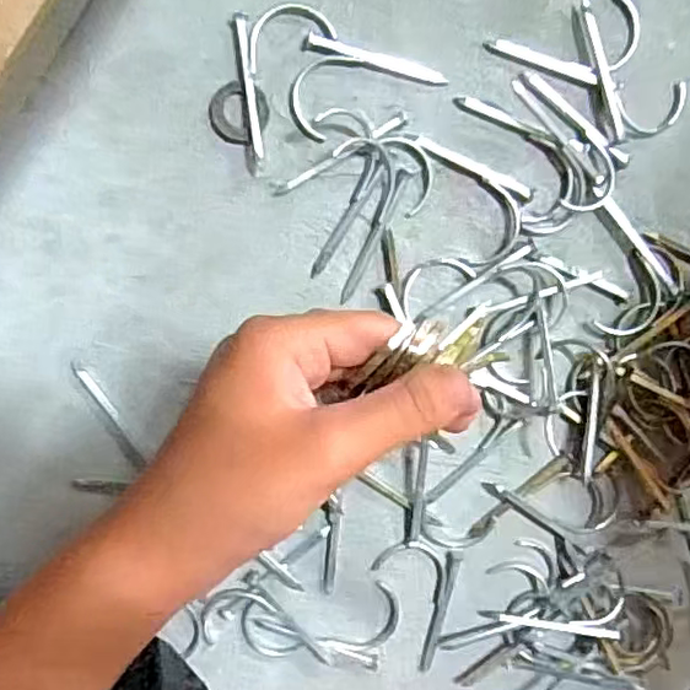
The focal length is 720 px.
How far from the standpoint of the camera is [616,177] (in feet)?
1.129

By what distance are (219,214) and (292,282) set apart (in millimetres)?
46

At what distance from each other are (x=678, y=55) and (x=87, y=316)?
301 mm

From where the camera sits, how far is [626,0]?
13.11 inches

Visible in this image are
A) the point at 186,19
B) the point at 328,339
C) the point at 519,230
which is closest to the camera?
the point at 328,339

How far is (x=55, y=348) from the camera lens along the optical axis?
0.328 m

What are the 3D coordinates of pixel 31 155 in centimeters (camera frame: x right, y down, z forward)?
(-13.7, -8.3, 31.6)

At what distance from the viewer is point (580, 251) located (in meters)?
0.348

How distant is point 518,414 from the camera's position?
35.4 centimetres

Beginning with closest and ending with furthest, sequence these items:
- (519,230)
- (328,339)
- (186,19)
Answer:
1. (328,339)
2. (186,19)
3. (519,230)

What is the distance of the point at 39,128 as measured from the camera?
0.315m

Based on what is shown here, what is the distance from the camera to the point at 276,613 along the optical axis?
356 millimetres

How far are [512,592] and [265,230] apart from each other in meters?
0.223

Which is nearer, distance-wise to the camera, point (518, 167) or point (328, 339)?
point (328, 339)

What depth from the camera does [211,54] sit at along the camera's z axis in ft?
1.036

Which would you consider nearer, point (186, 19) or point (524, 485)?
point (186, 19)

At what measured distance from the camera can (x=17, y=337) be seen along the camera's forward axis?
32.5 cm

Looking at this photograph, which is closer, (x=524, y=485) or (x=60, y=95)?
(x=60, y=95)

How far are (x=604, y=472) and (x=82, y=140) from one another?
0.967 ft

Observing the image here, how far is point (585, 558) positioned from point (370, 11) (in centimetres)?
28.5

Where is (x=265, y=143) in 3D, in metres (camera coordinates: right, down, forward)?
(-0.035, -0.090, 0.322)

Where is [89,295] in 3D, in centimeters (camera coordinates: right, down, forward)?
(-11.6, -2.3, 32.7)

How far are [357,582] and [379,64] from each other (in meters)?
0.248
